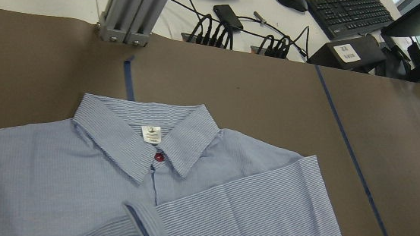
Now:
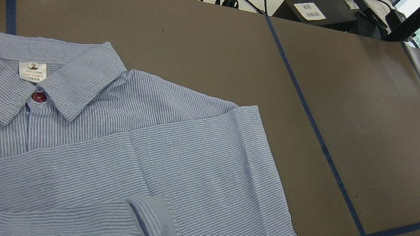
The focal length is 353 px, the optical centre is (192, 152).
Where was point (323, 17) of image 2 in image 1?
[358, 57]
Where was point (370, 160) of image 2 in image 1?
[403, 201]
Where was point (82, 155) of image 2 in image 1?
[193, 207]
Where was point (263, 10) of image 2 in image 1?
[304, 50]
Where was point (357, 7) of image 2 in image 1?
[383, 41]
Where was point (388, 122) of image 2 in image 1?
[416, 164]
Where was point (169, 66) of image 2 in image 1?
[246, 122]
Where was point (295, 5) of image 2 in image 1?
[335, 48]
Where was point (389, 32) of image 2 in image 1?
[412, 67]
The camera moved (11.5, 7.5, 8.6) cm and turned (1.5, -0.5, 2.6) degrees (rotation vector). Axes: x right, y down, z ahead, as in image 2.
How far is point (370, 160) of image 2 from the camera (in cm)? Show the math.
In image 1: (403, 201)
Lens distortion: small
With the camera's turn undone = (403, 201) rotated by (-1.5, 0.5, -2.6) degrees = (410, 201)
Shift in y = 201 - 160 = 41 px
Pixels from centre = 201 - 152 = 49 px
Depth = (focal length * move down - pixels from centre * move ahead) / shift = (353 * 7.5 - 49 * 8.6) / 41 = (2647.5 - 421.4) / 41 = 2226.1 / 41 = 54.3 cm
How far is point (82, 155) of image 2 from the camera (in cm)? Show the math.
In image 1: (193, 207)
Lens distortion: small
With the camera's turn undone = (193, 207) rotated by (-1.5, 0.5, -2.6) degrees = (199, 216)
Shift in x = 199 - 82 = 117 px
Pixels from centre = 199 - 192 = 7 px
Depth = (focal length * move right - pixels from centre * move ahead) / shift = (353 * 11.5 - 7 * 8.6) / 117 = (4059.5 - 60.2) / 117 = 3999.3 / 117 = 34.2 cm
